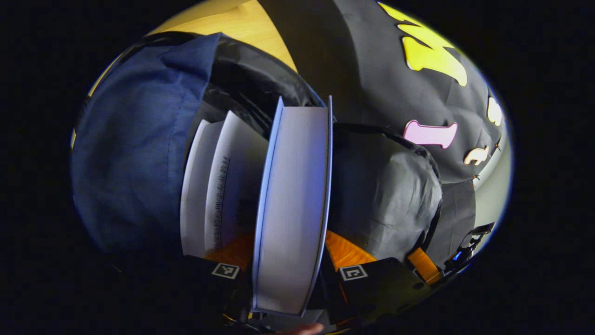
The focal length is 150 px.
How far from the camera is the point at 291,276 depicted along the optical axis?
0.207 ft

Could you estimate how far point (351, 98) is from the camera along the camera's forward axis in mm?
391

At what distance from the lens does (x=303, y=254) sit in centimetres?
6.8

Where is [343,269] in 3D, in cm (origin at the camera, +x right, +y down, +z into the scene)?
(2.4, 5.9, 5.7)

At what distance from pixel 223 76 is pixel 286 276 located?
174 millimetres

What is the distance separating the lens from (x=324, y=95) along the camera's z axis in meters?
0.410

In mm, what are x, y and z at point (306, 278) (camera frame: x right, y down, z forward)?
(5, 71, 62)

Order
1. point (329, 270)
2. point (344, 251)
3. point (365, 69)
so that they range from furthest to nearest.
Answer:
point (365, 69), point (344, 251), point (329, 270)

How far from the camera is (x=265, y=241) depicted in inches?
2.84

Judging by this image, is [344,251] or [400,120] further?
[400,120]

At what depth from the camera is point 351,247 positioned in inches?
3.59

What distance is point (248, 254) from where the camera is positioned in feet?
0.264

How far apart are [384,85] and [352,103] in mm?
134

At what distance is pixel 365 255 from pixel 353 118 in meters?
0.499

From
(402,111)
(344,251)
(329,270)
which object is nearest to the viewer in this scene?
(329,270)

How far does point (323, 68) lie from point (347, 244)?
449mm

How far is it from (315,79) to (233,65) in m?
0.365

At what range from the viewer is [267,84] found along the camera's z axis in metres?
0.110

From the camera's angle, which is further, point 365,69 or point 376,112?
point 376,112

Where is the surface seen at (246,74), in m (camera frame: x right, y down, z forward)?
(-0.042, -0.092, 0.095)

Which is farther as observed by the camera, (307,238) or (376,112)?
(376,112)

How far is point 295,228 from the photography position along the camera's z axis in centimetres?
7.3

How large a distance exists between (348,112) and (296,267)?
19.96 inches
